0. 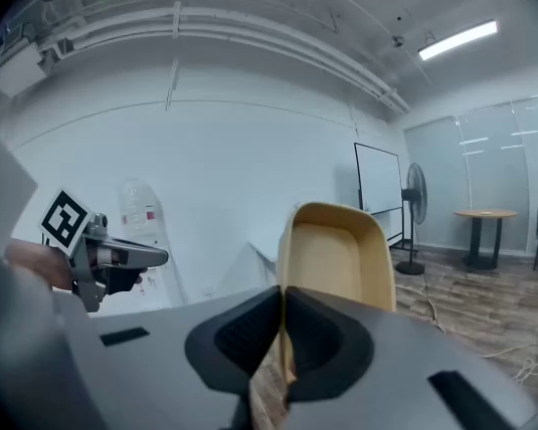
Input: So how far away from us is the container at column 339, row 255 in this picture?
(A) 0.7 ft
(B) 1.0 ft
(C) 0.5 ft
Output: C
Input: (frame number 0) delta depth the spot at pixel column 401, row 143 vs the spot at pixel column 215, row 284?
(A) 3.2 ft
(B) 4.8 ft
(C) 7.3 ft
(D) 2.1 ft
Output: A
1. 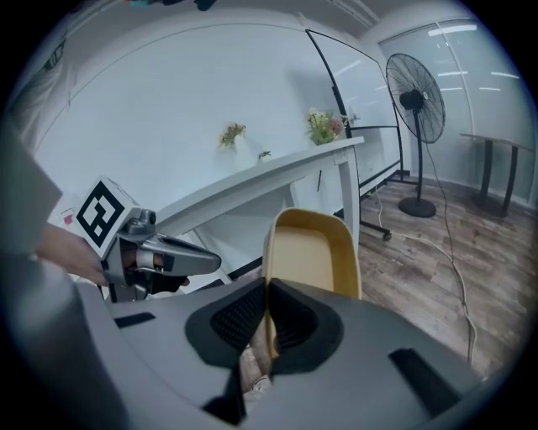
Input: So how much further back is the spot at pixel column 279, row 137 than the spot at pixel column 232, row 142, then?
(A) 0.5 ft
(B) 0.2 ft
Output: A
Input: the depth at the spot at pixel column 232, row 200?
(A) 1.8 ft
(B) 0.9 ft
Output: B
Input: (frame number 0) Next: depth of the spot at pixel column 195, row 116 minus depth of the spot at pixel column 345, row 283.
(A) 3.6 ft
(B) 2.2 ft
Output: A
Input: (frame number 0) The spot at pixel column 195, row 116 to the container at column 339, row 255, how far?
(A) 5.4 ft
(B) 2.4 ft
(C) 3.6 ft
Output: A
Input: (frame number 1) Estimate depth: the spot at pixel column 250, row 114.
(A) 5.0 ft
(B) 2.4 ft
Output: B
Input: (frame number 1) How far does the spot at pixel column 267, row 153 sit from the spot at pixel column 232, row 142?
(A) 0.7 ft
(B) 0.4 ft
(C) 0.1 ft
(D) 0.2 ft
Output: A
